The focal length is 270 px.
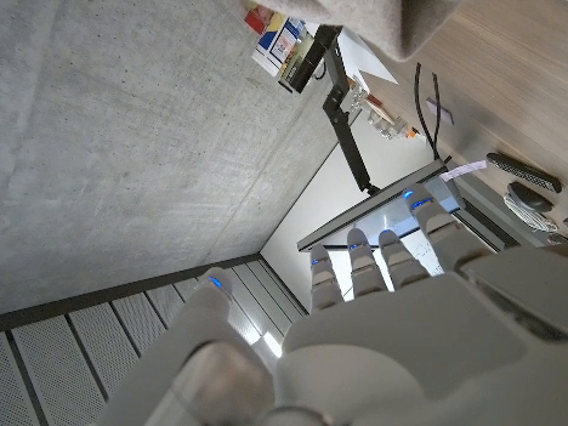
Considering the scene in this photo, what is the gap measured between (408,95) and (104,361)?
5.047 feet

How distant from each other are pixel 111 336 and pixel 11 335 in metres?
0.331

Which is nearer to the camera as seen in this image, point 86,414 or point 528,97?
point 528,97

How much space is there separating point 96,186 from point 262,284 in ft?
4.895

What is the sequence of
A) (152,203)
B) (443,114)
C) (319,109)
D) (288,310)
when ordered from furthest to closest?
(288,310)
(319,109)
(152,203)
(443,114)

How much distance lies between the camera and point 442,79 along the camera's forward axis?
503 millimetres

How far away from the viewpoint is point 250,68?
123.5 centimetres

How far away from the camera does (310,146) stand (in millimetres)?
2063

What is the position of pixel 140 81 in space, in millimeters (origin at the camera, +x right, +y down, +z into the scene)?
(-481, -404, 950)

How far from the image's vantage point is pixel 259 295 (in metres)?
2.165

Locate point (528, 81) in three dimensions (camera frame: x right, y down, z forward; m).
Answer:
(0.294, -0.144, 0.314)

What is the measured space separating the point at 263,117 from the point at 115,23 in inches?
30.45

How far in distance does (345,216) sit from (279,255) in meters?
1.975

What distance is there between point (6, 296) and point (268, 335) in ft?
4.290

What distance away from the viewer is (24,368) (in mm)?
1030

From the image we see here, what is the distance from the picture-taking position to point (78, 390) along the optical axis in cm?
106.7

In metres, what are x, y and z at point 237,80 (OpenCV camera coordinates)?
(-0.203, -0.535, 1.224)

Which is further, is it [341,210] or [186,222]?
[341,210]

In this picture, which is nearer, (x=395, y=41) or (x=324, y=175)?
(x=395, y=41)

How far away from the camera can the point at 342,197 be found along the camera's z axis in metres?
2.289

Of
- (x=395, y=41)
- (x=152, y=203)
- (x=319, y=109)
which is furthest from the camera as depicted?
(x=319, y=109)

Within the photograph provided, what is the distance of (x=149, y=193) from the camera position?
4.165 ft

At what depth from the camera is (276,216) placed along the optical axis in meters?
2.387
